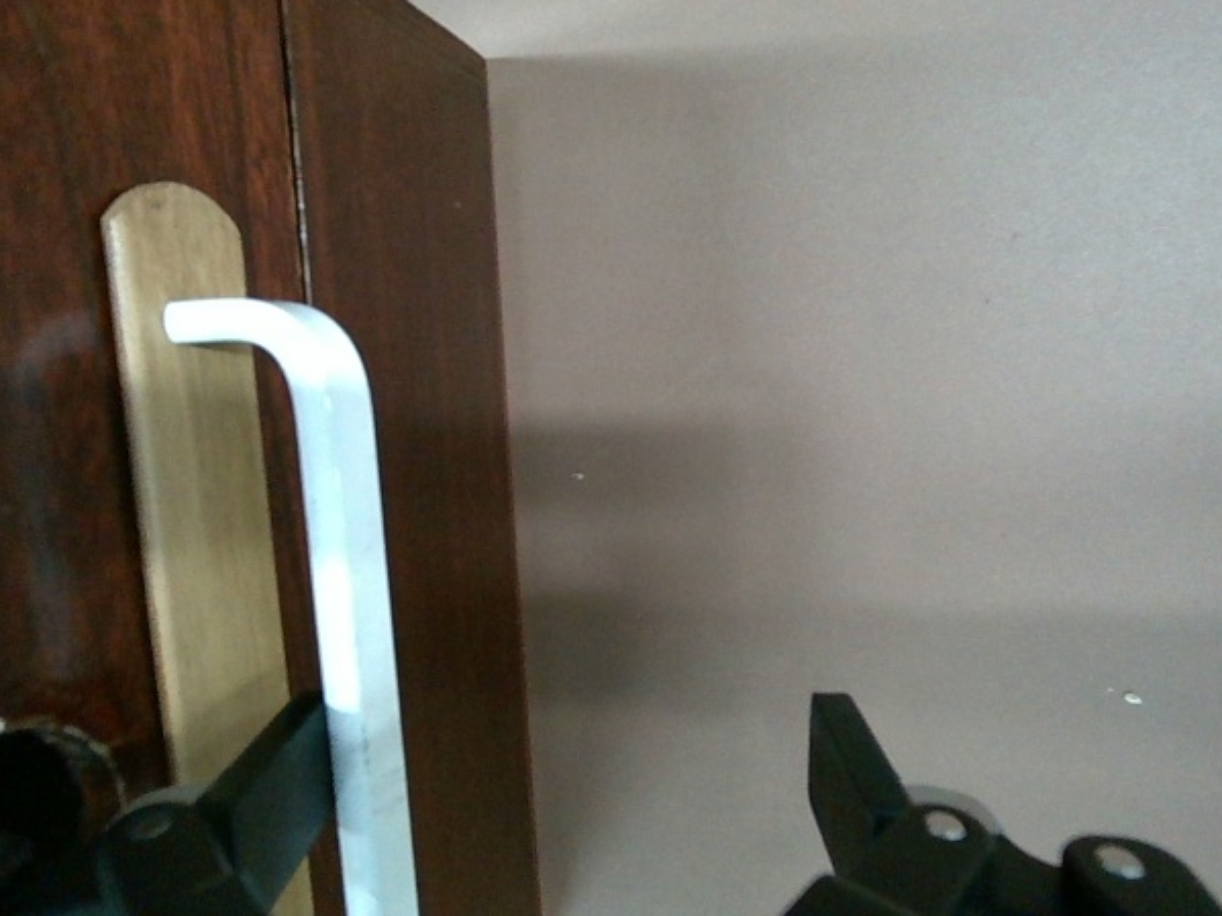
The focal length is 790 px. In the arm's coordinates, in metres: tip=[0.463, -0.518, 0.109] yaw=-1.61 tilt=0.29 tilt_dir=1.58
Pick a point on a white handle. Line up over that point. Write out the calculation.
White handle: at (319, 360)
Spot straight below the gripper: (694, 575)
Gap right in the image ~ -0.030 m
Gap up in the image ~ 0.079 m
Image right, in the arm's axes = (cos(yaw), sin(yaw)) = (cos(-1.61), sin(-1.61)) = (-0.039, -0.999)
Image up, in the arm's axes = (-sin(yaw), cos(yaw)) = (0.999, -0.039)
Move = gap right * image right + gap up * image up = -0.030 * (-0.039, -0.999) + 0.079 * (0.999, -0.039) = (0.080, 0.027) m
Target = tip + move = (0.463, -0.518) + (0.080, 0.027) = (0.543, -0.491) m
Length of the move = sqrt(0.080**2 + 0.027**2) = 0.084 m
Already lined up (within 0.02 m)? 0.084 >= 0.02, so no
